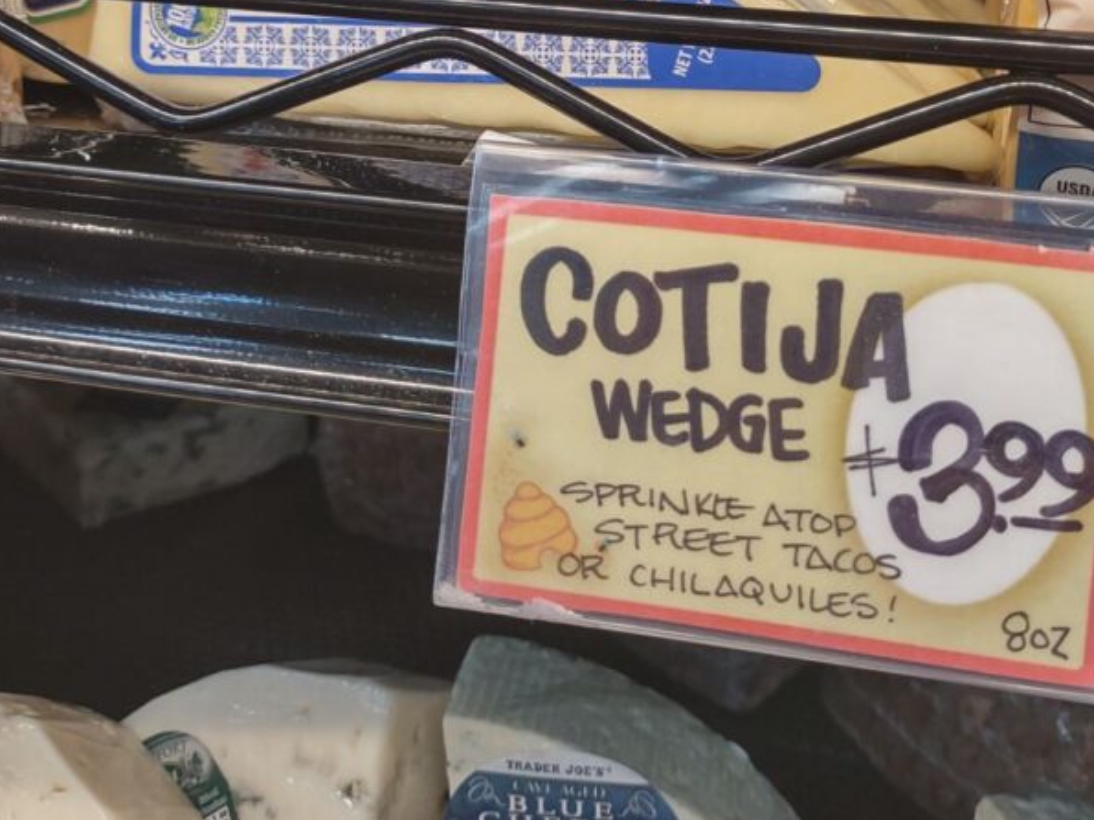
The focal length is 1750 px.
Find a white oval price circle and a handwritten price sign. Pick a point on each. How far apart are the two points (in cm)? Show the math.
White oval price circle: pixel (995, 391), depth ≈ 32.6 cm
Handwritten price sign: pixel (793, 419), depth ≈ 33.1 cm
Offset across the image ≈ 3.8 cm
Depth offset = 33.1 - 32.6 = 0.5 cm
Total distance = sqrt(offset across the image^2 + depth offset^2) = sqrt(3.8^2 + 0.5^2) = 3.8 cm
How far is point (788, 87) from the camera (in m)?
0.407
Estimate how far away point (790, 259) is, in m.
0.328
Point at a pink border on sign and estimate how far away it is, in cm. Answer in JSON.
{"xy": [836, 241], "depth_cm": 32.7}
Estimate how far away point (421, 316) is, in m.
0.366
